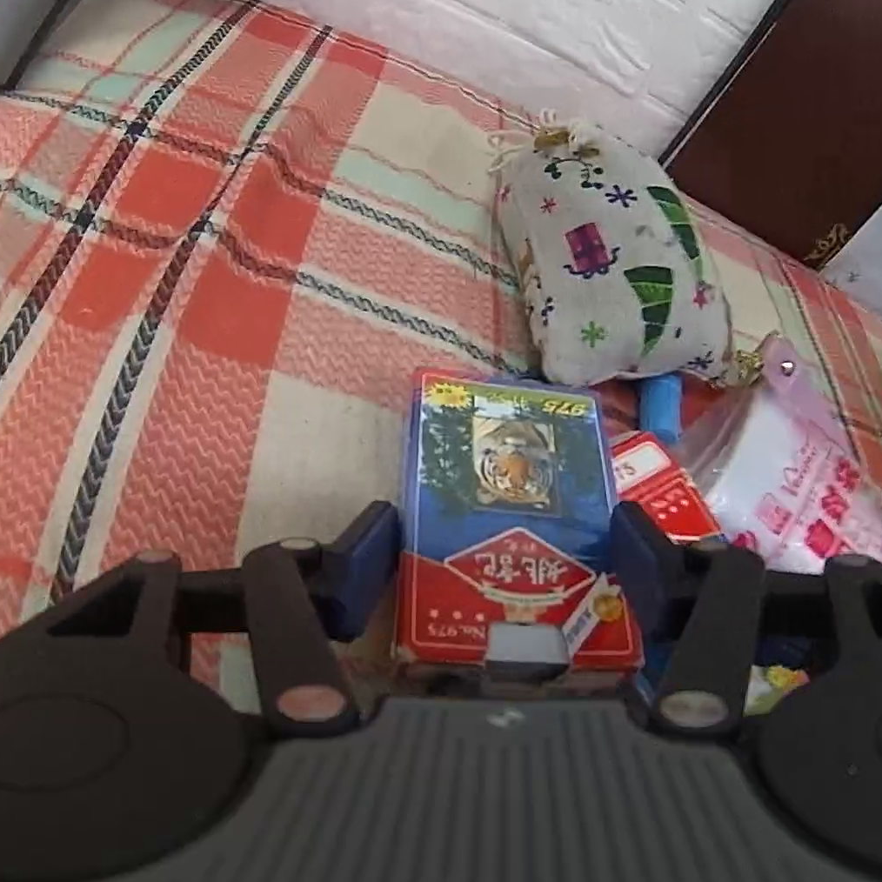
Operator: If this photo were printed mirror-reversed across a two-page spread, which page would the red card box at x=661, y=492 be on, right or left?
Robot: left
Operator: If the camera had to dodge the red card box at x=661, y=492, which way should it dodge, right or left?
Robot: left
